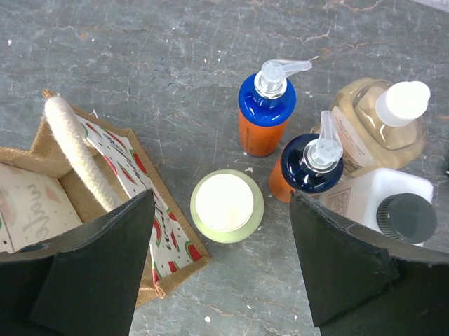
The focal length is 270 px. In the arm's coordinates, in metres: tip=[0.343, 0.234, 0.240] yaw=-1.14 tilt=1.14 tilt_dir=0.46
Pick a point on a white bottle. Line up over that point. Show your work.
White bottle: at (356, 199)
Where the gripper would land: (227, 211)
Error right in the image ≈ 0.110 m
Error up in the image ≈ 0.012 m
Image right, in the arm's axes = (cos(yaw), sin(yaw)) = (cos(-1.14), sin(-1.14)) = (0.418, -0.909)
Image up, in the arm's axes = (-sin(yaw), cos(yaw)) = (0.909, 0.418)
Move = error right × image right + error up × image up = 0.110 × (0.418, -0.909) + 0.012 × (0.909, 0.418) = (0.057, -0.095) m
Goal = tip + move = (0.343, 0.234) + (0.057, -0.095) = (0.400, 0.139) m
Length of the move = √(0.057² + (-0.095)²) = 0.111 m
Lined up already (within 0.02 m)? 0.111 ≥ 0.02, so no
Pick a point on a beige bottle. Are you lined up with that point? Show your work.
Beige bottle: at (376, 113)
Where the gripper would land: (227, 211)
Error right in the image ≈ 0.122 m
Error up in the image ≈ 0.077 m
Image right, in the arm's axes = (cos(yaw), sin(yaw)) = (cos(-1.14), sin(-1.14)) = (0.418, -0.909)
Image up, in the arm's axes = (-sin(yaw), cos(yaw)) = (0.909, 0.418)
Move = error right × image right + error up × image up = 0.122 × (0.418, -0.909) + 0.077 × (0.909, 0.418) = (0.121, -0.079) m
Goal = tip + move = (0.343, 0.234) + (0.121, -0.079) = (0.464, 0.155) m
Length of the move = √(0.121² + (-0.079)²) = 0.145 m
Lined up (within 0.02 m)? 0.145 ≥ 0.02, so no
